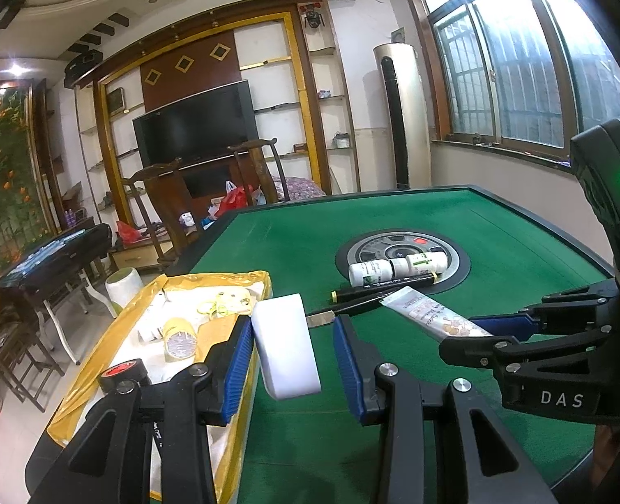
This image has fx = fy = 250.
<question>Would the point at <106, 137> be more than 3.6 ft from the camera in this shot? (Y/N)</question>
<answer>Y.</answer>
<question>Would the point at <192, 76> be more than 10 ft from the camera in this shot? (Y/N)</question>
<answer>N.</answer>
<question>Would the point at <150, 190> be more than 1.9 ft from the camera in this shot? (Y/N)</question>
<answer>Y.</answer>
